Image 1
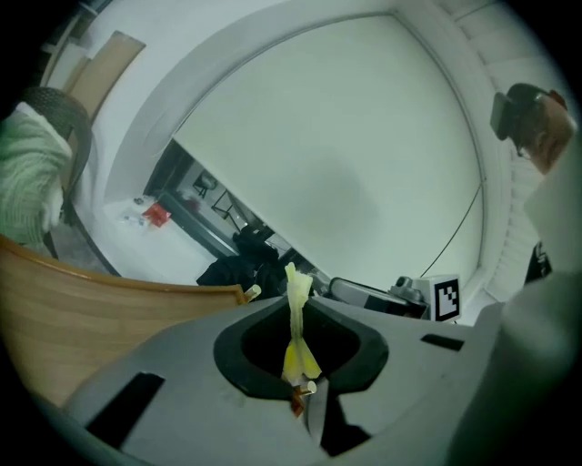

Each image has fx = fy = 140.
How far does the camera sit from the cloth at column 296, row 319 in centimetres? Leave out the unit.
9.4
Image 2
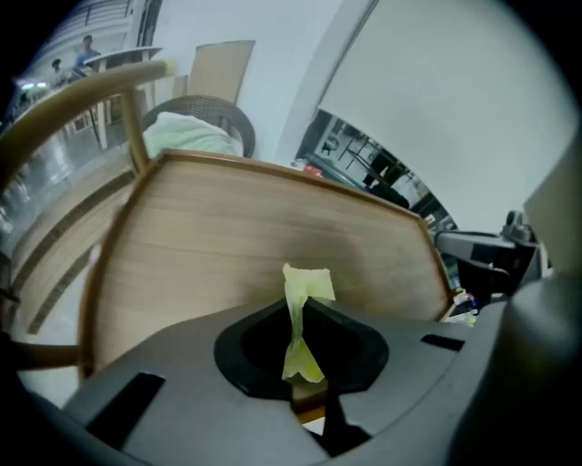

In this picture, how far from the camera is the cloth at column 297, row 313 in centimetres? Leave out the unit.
9.6
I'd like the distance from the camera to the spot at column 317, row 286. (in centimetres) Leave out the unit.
11.6
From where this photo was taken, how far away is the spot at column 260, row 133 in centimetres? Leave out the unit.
61.0
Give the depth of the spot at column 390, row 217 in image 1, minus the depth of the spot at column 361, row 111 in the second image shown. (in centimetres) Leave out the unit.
14.6
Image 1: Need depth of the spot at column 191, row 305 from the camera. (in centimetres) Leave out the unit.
18.9
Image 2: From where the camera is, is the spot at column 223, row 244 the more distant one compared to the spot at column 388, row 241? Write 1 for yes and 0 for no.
0
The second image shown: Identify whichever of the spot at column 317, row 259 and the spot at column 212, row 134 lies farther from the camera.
spot at column 212, row 134
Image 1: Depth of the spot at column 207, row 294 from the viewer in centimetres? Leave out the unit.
23.2
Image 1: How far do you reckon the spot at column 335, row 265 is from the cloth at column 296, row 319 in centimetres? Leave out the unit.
65.2
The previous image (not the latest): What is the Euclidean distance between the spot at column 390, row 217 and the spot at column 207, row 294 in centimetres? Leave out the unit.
81.6
